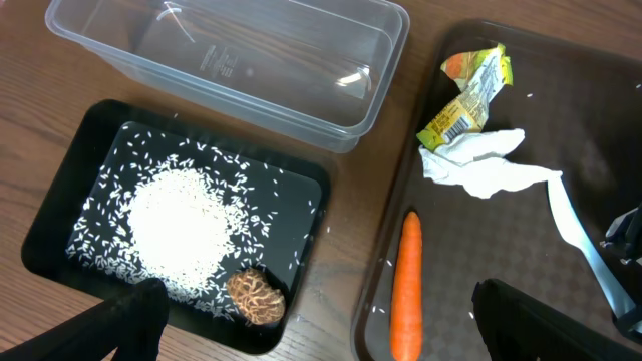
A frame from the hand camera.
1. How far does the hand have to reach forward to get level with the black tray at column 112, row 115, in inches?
The black tray at column 112, row 115: 11.4 inches.
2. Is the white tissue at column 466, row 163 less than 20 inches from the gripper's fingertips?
yes
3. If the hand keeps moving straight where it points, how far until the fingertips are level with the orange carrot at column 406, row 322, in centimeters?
The orange carrot at column 406, row 322 is 14.3 centimeters ahead.
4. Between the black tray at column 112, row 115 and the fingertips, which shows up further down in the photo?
In the photo, the fingertips appear further down.
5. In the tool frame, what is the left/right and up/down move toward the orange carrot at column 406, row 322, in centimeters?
In gripper coordinates, pointing the fingers straight at the orange carrot at column 406, row 322 calls for a shift of 7.8 centimeters right and 17.9 centimeters down.
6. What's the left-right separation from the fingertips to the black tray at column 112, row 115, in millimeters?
Roughly 240 millimeters left for the black tray at column 112, row 115.
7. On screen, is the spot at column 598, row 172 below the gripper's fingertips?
No.
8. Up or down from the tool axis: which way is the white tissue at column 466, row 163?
In the gripper frame, pointing straight at the white tissue at column 466, row 163 requires the gripper to move down.
